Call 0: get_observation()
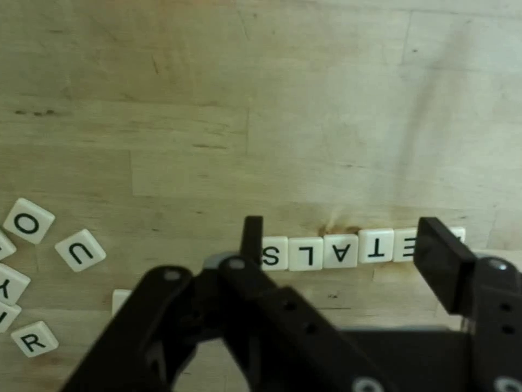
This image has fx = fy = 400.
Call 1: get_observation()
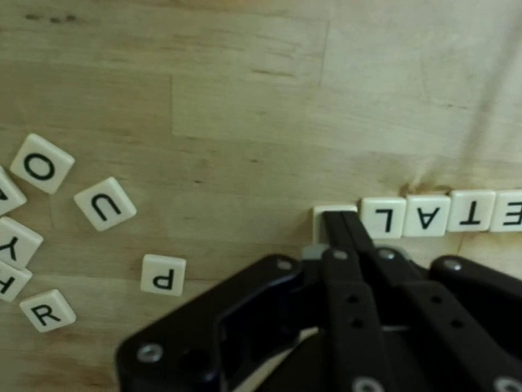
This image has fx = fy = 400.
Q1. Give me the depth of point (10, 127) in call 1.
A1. Close to 15.6cm.

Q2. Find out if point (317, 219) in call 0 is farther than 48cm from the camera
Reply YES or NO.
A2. NO

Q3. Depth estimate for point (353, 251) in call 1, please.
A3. Close to 13.0cm.

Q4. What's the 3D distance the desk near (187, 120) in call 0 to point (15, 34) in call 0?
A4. 7.9cm or so.

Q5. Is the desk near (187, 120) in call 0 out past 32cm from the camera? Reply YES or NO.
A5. NO

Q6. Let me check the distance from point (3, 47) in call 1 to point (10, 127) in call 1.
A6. Close to 3.0cm.

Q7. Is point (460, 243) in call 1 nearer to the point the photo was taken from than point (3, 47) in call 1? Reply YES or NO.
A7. NO

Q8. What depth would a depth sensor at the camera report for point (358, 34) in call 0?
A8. Maybe 17.7cm.

